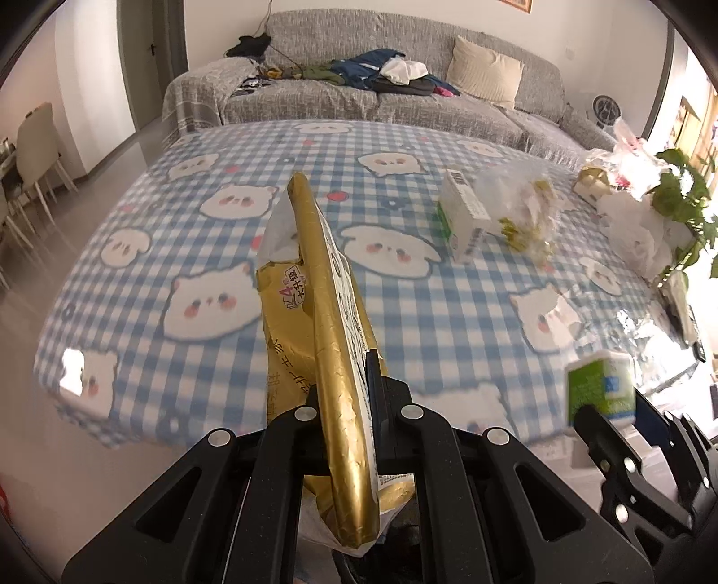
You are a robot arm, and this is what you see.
Prompt: What is the depth value of pixel <369, 440>?
[1] 9.4 centimeters [2] 6.6 centimeters [3] 4.7 centimeters
Response: 2

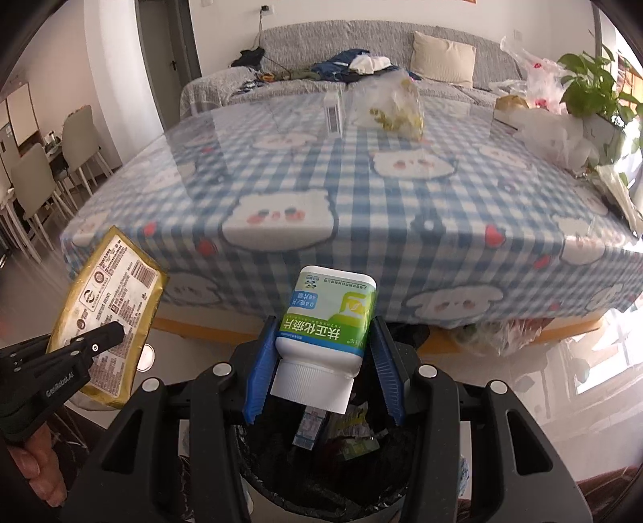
Prompt: What is the depth value of pixel <349, 344>?
[1] 15.1 centimeters [2] 10.1 centimeters [3] 22.6 centimeters [4] 6.8 centimeters
Response: 2

